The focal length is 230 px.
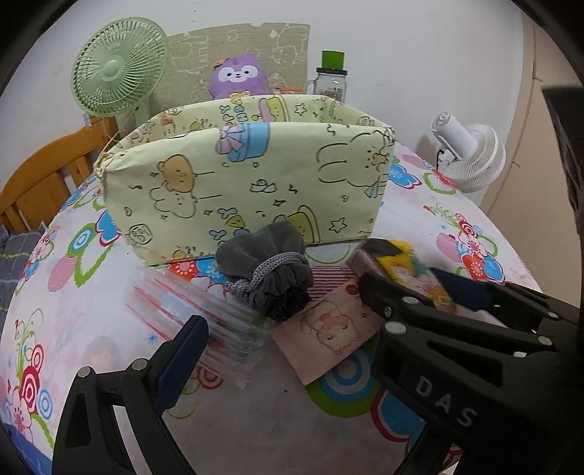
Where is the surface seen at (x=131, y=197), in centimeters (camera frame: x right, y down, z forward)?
(-10.1, -3.6, 10.9)

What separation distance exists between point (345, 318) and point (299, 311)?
0.094 ft

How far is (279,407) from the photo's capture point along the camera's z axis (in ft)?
0.330

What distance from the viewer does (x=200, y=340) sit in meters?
0.099

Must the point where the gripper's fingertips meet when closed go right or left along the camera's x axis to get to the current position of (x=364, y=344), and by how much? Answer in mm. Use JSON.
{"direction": "right", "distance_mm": 43}

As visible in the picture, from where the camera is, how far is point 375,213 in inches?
6.42

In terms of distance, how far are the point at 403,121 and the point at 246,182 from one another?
752 mm

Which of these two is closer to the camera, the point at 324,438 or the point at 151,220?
the point at 324,438

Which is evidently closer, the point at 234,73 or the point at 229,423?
the point at 229,423

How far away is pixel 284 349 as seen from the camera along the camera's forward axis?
11.7 centimetres

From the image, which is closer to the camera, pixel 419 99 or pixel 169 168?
pixel 169 168

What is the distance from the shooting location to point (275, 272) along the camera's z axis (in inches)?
4.53

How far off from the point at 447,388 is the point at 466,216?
0.925ft

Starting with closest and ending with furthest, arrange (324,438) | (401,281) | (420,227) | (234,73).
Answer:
(324,438)
(401,281)
(420,227)
(234,73)

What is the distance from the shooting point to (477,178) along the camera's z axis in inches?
19.00

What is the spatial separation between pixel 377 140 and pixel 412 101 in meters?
0.717

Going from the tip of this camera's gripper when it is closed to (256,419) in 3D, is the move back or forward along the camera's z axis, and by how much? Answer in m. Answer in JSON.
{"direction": "back", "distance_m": 0.036}

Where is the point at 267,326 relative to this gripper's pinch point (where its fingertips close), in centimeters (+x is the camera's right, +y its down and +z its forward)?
(-1.6, 0.9, 0.3)

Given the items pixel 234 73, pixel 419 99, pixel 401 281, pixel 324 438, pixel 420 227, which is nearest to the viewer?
pixel 324 438

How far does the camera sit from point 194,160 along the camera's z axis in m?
0.103

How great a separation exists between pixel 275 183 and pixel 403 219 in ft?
0.493

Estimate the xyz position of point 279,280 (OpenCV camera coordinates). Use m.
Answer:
(-0.008, 0.013, 0.114)

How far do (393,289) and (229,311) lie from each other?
0.101 m

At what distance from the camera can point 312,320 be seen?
128 millimetres

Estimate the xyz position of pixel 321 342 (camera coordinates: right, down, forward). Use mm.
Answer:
(15, 49, 119)

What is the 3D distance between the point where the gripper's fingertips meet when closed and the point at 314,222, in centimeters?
6.5

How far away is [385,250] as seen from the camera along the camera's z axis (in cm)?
13.9
